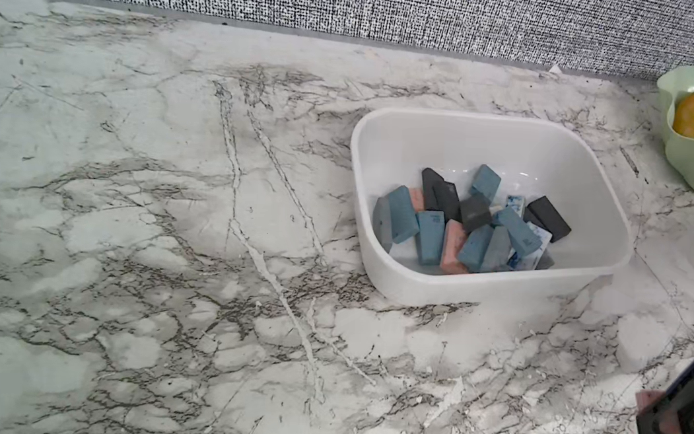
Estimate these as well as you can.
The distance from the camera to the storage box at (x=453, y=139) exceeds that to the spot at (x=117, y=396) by 12.1 cm.
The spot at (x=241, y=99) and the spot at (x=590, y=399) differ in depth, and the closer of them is the spot at (x=590, y=399).
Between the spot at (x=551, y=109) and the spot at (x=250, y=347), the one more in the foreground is the spot at (x=250, y=347).
